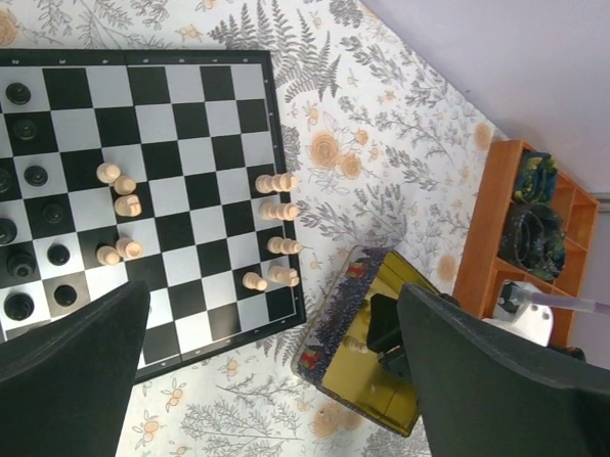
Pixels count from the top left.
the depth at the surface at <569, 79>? 54.0 centimeters.
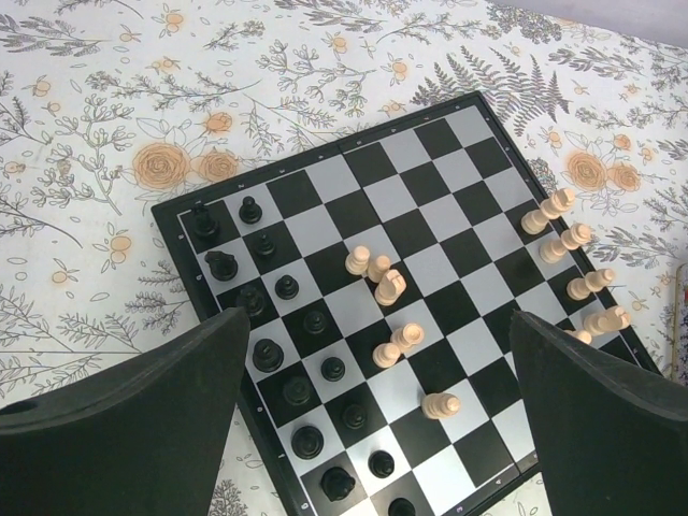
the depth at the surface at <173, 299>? 32.5 centimeters.
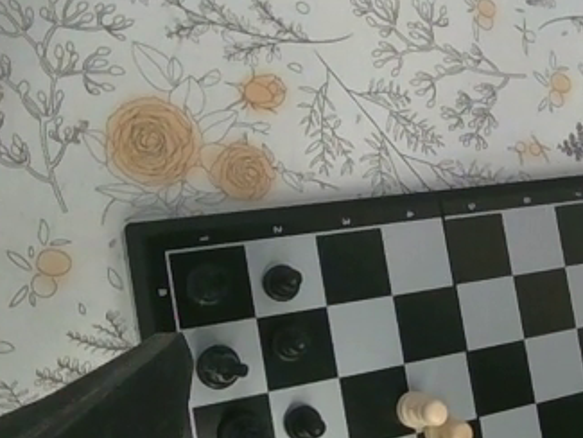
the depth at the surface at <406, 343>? 34.6 centimeters.
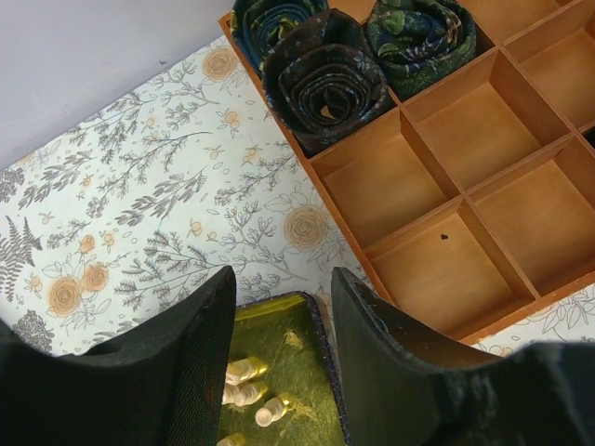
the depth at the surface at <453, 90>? 32.6 centimeters.
